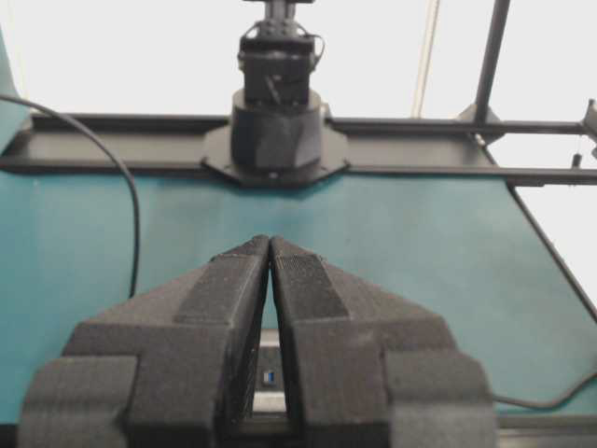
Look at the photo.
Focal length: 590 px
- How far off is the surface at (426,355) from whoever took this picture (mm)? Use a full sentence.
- From where the picture was taken, the surface at (426,355) is about 63mm away.
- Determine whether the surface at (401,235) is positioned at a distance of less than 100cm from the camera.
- yep
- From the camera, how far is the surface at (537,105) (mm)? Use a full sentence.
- From the lens, the surface at (537,105) is about 1074mm away.
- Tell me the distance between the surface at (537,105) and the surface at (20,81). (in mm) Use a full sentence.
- The Euclidean distance from the surface at (537,105) to the surface at (20,81) measures 971mm.
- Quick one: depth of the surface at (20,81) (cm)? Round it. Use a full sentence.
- The z-distance from the camera to the surface at (20,81) is 114cm.
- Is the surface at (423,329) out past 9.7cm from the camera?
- nope
